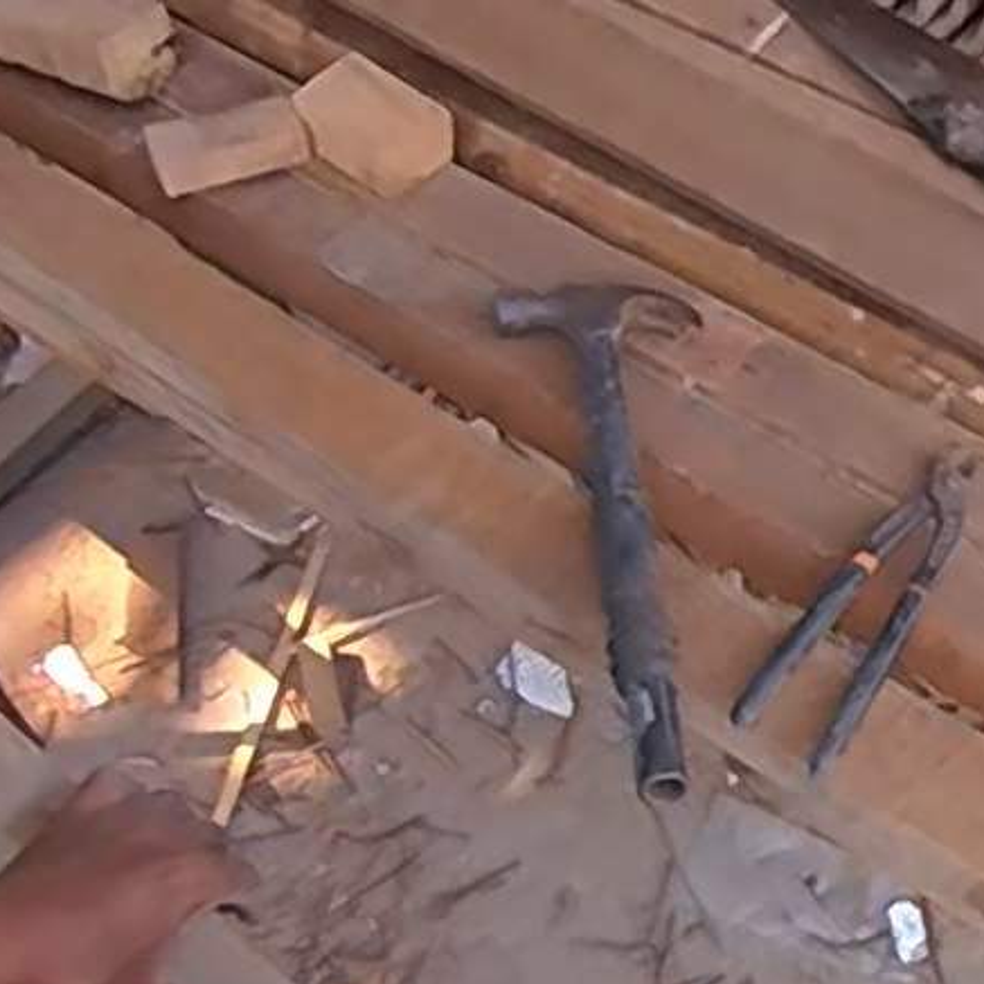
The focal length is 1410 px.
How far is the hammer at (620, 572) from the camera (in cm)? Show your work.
Edge pixels: (646, 287), (646, 797)
Actual size across the view: about 24.3 cm
Size in pixels = 797 - 287 = 510 px
Depth = focal length * actual size / size in pixels = 1410 * 24.3 / 510 = 67.2 cm
